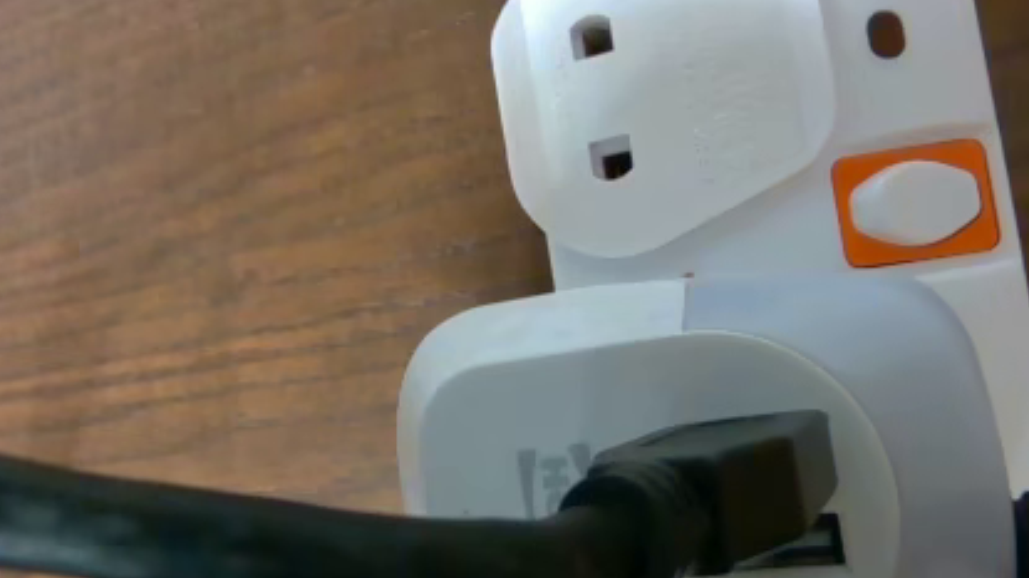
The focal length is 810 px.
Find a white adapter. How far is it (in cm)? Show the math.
Pixel: (750, 115)
Endpoints: (416, 357), (1018, 247)
Apparent size = √((1018 - 416)² + (357 - 247)²) = 612 px
Actual size ≈ 8.2 cm
Distance = focal length · actual size / apparent size = 810 · 8.2 / 612 = 10.9 cm
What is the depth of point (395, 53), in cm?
16.1
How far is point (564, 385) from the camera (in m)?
0.09
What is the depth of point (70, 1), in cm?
18.9
